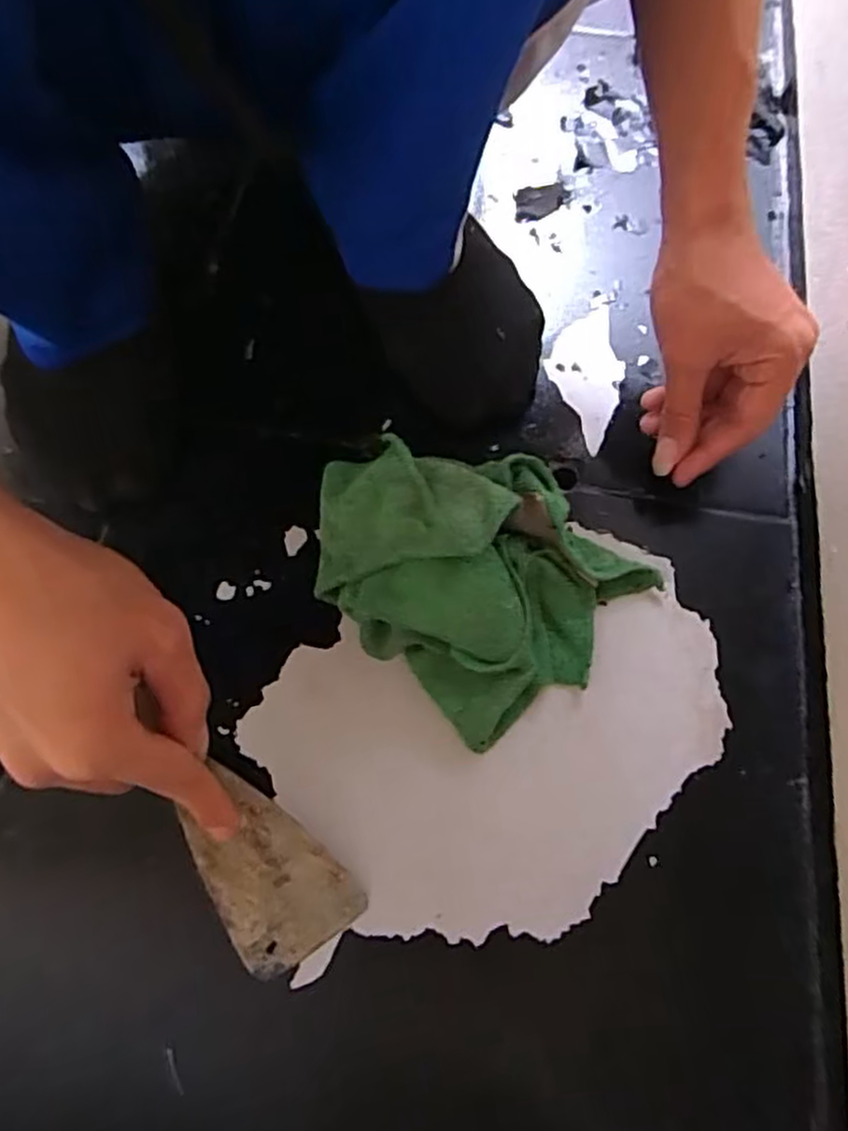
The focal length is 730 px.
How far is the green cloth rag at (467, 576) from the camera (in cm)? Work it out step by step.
Edge pixels: (343, 462), (583, 687)
Real size ≈ 17.5 cm
Size in the image = √((583 - 343)² + (687 - 462)²) = 329 px
Distance from the camera = focal length × real size / size in the image = 730 × 17.5 / 329 = 38.8 cm
